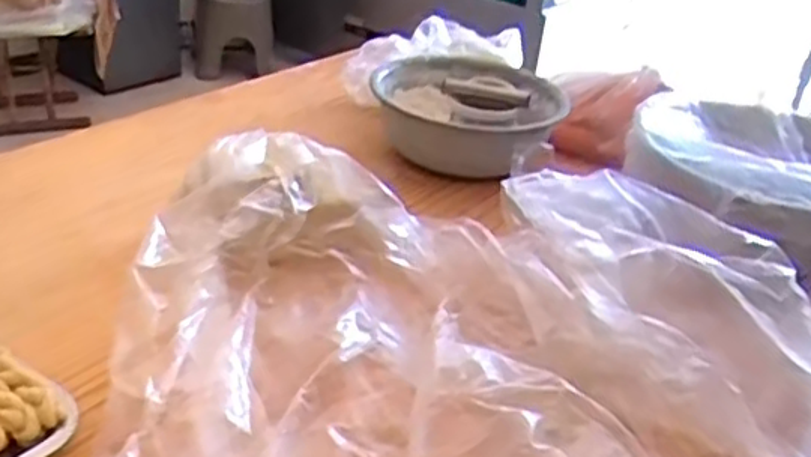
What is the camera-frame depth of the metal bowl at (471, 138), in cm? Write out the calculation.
Edges: (372, 72), (567, 116)
Physical span across the view ≈ 19.8 cm
Span in the image = √((567 - 372)² + (116 - 72)²) = 200 px
Focal length ≈ 860 px
Depth = focal length · physical span / span in the image = 860 · 19.8 / 200 = 85.1 cm
